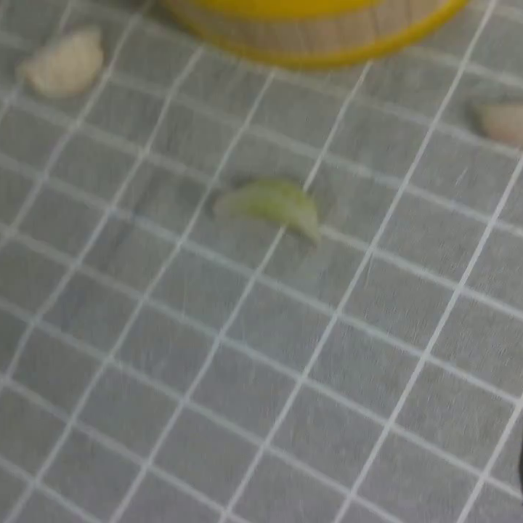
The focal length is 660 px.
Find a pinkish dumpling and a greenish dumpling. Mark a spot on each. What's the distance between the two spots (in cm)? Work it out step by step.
Pinkish dumpling: pixel (519, 118), depth ≈ 33.3 cm
Greenish dumpling: pixel (271, 208), depth ≈ 33.8 cm
Offset across the image ≈ 13.3 cm
Depth offset = 33.8 - 33.3 = 0.5 cm
Total distance = √(offset across the image² + depth offset²) = √(13.3² + 0.5²) = 13.3 cm
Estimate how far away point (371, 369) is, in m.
0.327
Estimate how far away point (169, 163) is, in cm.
37.3
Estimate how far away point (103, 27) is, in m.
0.394
